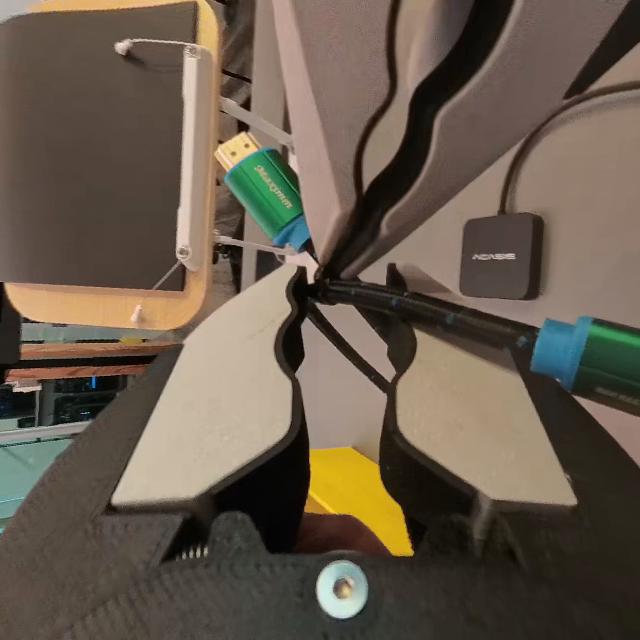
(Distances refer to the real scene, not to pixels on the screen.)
How far does pixel 270,493 sit from pixel 536,332? -> The distance is about 2.2 in.
Pixel 270,493 — depth? -> Its depth is about 2.9 in.
What's the z-distance of pixel 536,332 from the camera? -> Maybe 3.0 in.
Under 16 in from the camera, pixel 537,160? Yes or no? -> Yes
Pixel 79,14 is it farther from camera than pixel 611,12? Yes or no? -> Yes
